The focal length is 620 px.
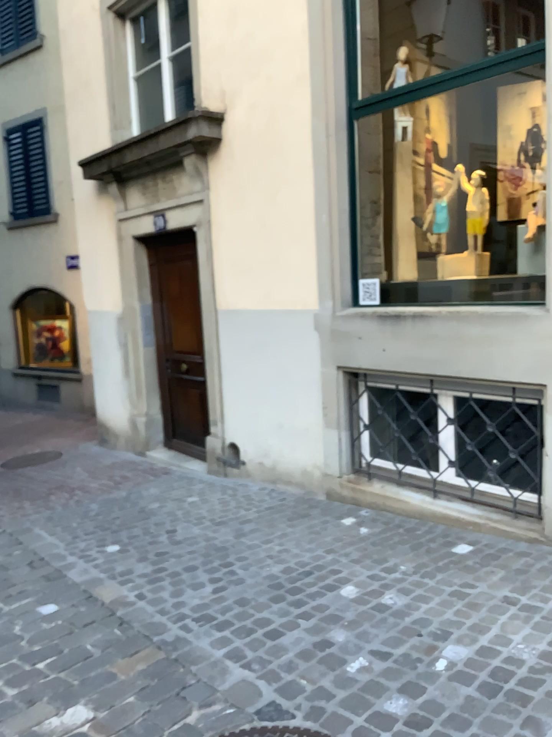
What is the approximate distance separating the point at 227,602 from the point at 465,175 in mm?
3051

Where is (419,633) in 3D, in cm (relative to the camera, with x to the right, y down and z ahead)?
(61, 114, 260)

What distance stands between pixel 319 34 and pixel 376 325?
2023 mm

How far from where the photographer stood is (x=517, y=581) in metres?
2.94

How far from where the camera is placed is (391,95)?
13.1ft

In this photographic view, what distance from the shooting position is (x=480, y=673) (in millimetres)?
2295

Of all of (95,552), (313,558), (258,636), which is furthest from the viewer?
(95,552)

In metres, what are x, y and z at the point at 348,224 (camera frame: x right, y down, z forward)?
(0.51, -0.95, 4.33)

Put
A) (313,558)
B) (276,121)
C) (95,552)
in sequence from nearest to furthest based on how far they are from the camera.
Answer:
(313,558) → (95,552) → (276,121)

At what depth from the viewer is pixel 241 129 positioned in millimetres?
4961

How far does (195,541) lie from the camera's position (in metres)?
3.95

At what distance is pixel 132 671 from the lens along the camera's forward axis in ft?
8.36

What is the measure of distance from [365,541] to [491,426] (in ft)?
3.34

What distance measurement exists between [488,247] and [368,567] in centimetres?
211

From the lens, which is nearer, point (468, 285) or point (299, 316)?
point (468, 285)

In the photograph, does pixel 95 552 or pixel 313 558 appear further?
pixel 95 552

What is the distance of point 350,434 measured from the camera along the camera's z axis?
455 centimetres

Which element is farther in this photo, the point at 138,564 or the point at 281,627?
the point at 138,564

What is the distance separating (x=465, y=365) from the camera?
362cm

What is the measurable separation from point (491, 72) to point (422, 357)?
168 cm

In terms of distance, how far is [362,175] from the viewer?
485cm

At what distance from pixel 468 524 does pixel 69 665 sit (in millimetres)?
2334

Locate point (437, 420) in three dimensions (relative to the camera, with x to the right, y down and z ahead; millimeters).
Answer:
(1042, 384, 3975)
